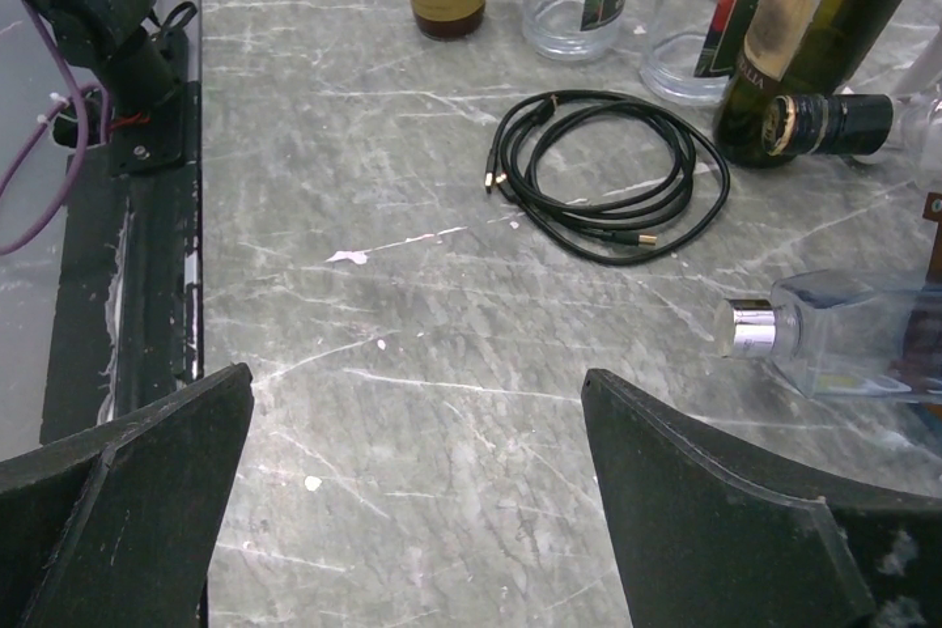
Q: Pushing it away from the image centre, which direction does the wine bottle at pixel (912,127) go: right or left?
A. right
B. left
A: A. right
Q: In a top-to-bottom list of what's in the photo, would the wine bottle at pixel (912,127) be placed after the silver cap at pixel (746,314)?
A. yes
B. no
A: B. no
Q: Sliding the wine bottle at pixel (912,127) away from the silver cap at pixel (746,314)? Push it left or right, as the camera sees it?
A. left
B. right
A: B. right
